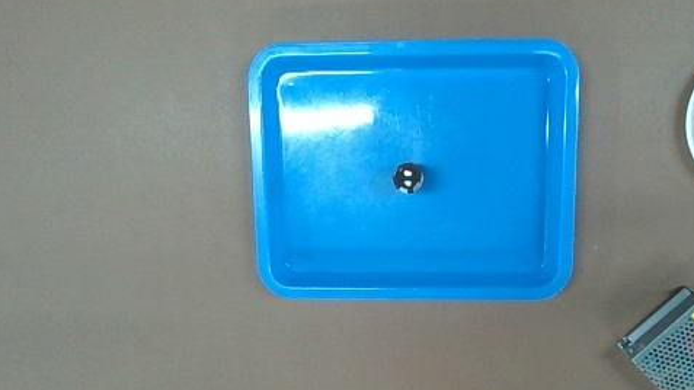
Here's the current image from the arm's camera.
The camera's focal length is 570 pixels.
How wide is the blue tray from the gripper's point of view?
approx. 329 millimetres
